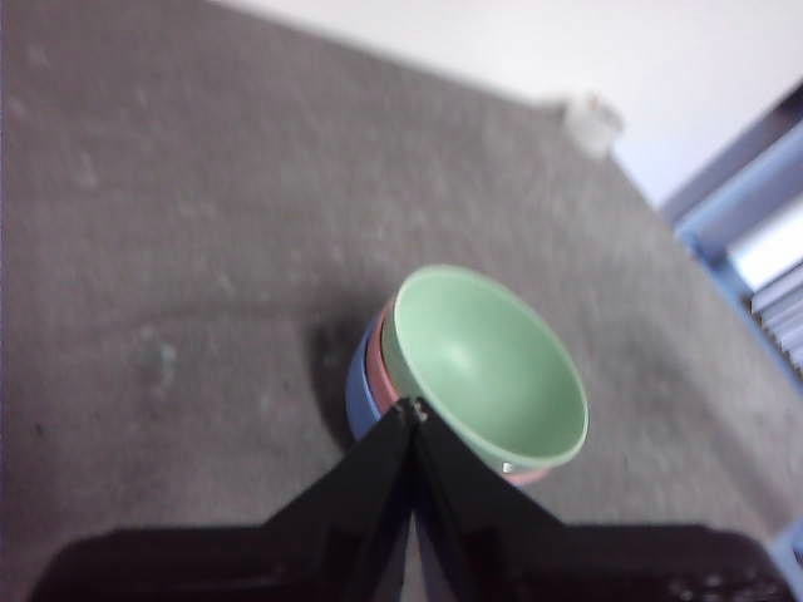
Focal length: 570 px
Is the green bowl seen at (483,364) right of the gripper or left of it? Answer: I'm going with right.
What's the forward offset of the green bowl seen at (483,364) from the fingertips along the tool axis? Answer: 280 millimeters in the pointing direction.
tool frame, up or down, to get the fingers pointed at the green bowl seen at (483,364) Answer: Move down.
